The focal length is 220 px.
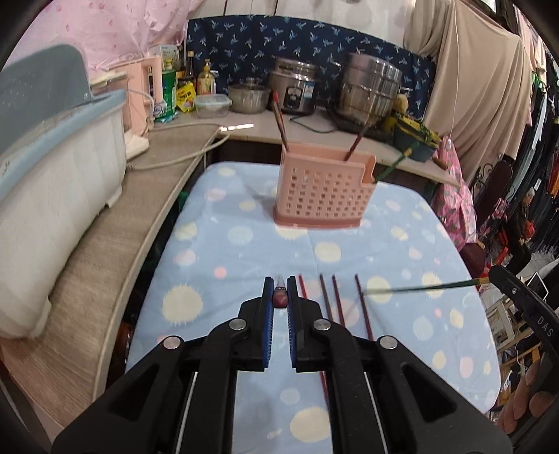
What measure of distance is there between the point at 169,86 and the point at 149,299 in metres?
0.709

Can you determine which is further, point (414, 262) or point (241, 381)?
point (414, 262)

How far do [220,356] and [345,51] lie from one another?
129.3 cm

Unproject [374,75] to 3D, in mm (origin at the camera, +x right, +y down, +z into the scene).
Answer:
(375, -603, 643)

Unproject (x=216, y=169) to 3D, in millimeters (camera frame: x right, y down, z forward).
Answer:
(-168, -150, 532)

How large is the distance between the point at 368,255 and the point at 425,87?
1.192 metres

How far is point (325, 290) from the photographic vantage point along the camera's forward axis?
0.318 metres

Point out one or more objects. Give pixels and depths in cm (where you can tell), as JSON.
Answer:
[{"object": "green chopstick", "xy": [419, 288], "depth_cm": 33.4}, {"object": "steel steamer pot", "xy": [370, 87], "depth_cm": 68.3}, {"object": "blue lid", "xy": [43, 96]}, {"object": "blue dotted tablecloth", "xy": [245, 244], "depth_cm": 36.3}, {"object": "loose cable", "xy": [175, 159]}, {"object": "rice cooker", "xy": [297, 91], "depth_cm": 78.1}]

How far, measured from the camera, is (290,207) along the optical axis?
386 millimetres

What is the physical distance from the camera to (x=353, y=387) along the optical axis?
0.152 feet

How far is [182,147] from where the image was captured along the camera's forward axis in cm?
46.6

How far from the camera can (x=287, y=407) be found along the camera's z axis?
7.47 inches

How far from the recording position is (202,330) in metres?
0.247

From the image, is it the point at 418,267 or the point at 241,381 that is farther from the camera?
the point at 418,267

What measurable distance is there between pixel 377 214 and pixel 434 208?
712 millimetres

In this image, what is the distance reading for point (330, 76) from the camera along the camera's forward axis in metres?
0.953

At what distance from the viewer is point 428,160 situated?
86.6cm

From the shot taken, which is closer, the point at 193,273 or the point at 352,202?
the point at 193,273
